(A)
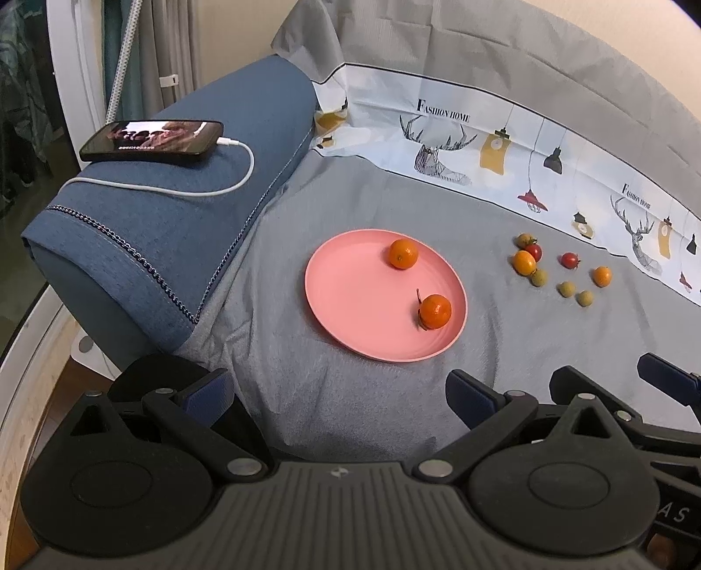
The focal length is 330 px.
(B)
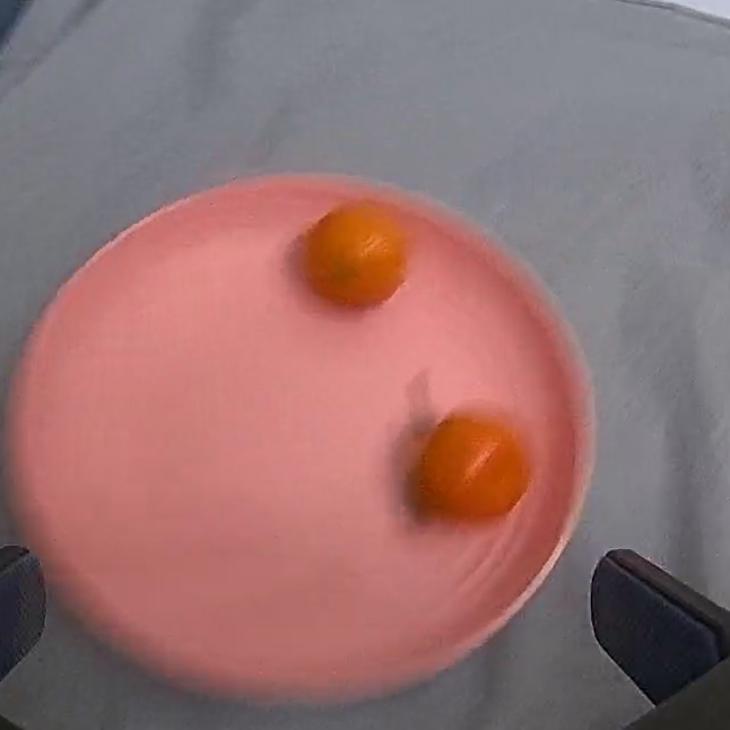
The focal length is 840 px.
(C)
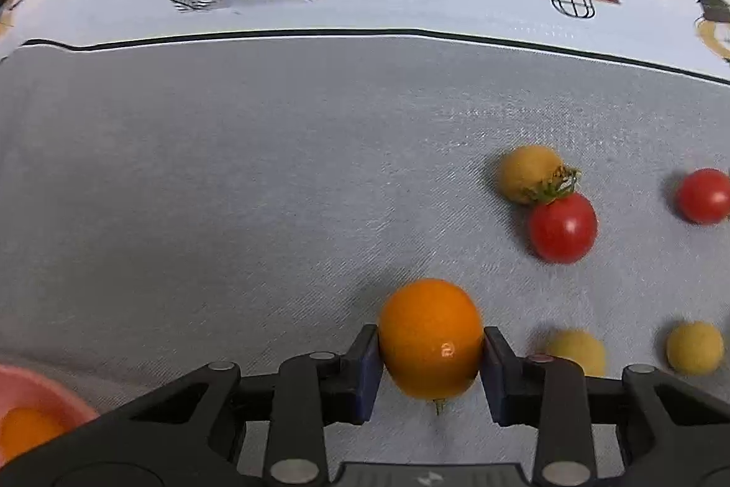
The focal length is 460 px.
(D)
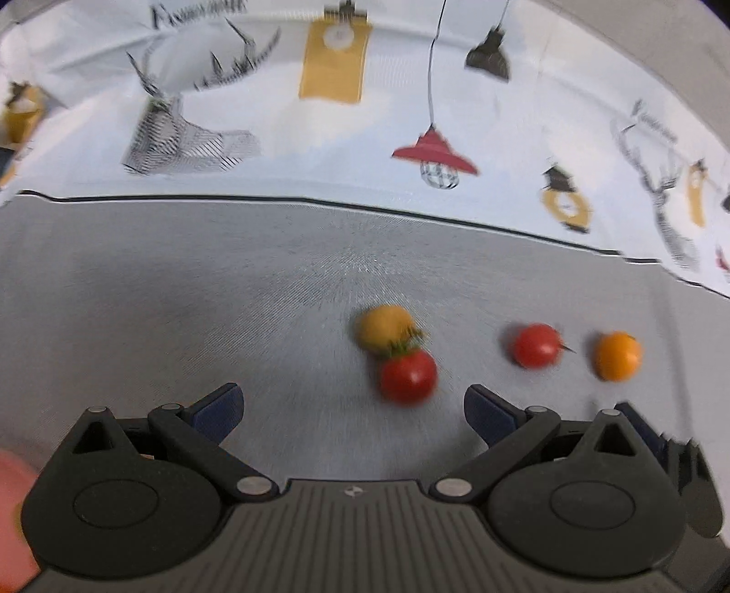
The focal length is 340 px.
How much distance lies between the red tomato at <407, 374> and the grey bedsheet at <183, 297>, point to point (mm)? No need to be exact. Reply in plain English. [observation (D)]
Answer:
Between the red tomato at <407, 374> and the grey bedsheet at <183, 297>, the distance is 137mm.
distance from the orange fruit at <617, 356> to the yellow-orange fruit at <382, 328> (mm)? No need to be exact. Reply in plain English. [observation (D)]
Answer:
A string stretched from the orange fruit at <617, 356> to the yellow-orange fruit at <382, 328> would measure 177mm.
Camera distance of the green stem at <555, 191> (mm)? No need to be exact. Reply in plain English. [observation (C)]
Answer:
Relative to the camera, the green stem at <555, 191> sits at a depth of 189mm.
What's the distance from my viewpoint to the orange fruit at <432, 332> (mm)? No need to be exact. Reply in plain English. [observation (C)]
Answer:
In camera coordinates, the orange fruit at <432, 332> has a depth of 127mm.
